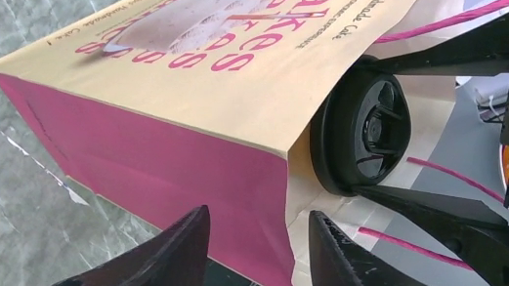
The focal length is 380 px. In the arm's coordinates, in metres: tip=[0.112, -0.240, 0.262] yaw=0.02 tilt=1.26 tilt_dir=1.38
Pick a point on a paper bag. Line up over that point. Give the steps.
Paper bag: at (169, 132)
Spot straight below the gripper: (258, 216)
Gap right in the image ≈ -0.035 m
Gap up in the image ≈ 0.031 m
Image right, in the arm's axes = (cos(yaw), sin(yaw)) = (cos(0.02), sin(0.02)) = (1.000, 0.020)
Image up, in the arm's axes = (-sin(yaw), cos(yaw)) = (-0.020, 1.000)
Move = gap right × image right + gap up × image up = -0.035 × (1.000, 0.020) + 0.031 × (-0.020, 1.000) = (-0.036, 0.030) m
Target = tip + move = (0.112, -0.240) + (-0.036, 0.030) = (0.076, -0.210) m
Length of the move = √((-0.036)² + 0.030²) = 0.047 m
Lined up before the move (within 0.02 m)? 0.047 ≥ 0.02, so no
